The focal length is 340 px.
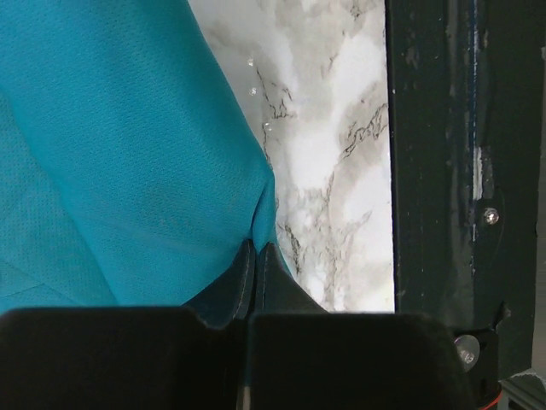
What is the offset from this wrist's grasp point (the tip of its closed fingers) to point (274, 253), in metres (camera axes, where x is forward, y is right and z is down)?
(-0.018, 0.006, -0.002)

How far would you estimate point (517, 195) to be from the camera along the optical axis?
240 millimetres

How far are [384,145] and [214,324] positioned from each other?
171 millimetres

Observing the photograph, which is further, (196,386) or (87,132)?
(87,132)

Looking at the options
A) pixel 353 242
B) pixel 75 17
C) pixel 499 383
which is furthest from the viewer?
pixel 499 383

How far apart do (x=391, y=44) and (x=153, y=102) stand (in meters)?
0.15

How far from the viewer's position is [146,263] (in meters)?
0.14

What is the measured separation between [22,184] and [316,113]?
145 millimetres

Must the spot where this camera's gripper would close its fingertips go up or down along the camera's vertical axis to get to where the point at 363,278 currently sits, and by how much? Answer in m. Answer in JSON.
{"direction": "down", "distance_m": 0.026}

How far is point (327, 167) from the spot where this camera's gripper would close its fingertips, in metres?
0.07

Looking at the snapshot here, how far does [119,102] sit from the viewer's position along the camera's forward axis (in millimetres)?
113

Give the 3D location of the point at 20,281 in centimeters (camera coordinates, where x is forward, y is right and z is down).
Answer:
(14.4, -11.1, 3.2)

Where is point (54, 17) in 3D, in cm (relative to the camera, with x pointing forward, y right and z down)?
(10.2, -6.8, -5.9)

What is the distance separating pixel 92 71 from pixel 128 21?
0.02 m

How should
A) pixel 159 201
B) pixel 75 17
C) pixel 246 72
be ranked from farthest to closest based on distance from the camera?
pixel 246 72, pixel 159 201, pixel 75 17

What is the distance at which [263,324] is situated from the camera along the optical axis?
3.4cm

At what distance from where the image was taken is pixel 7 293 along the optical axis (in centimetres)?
14.5

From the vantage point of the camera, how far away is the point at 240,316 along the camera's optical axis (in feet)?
0.24

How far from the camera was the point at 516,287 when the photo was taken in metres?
0.25

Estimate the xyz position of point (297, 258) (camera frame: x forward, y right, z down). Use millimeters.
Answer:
(198, 13, 29)

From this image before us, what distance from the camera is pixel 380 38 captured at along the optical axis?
0.19 metres

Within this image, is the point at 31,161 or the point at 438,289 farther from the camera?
the point at 438,289

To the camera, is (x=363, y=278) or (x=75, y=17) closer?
(x=75, y=17)

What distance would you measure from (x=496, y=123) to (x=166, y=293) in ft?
0.77

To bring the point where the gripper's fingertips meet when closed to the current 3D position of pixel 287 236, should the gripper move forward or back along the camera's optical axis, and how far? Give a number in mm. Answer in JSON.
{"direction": "forward", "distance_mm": 45}

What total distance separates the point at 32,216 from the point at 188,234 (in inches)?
2.70

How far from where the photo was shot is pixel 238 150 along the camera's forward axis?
12.6cm
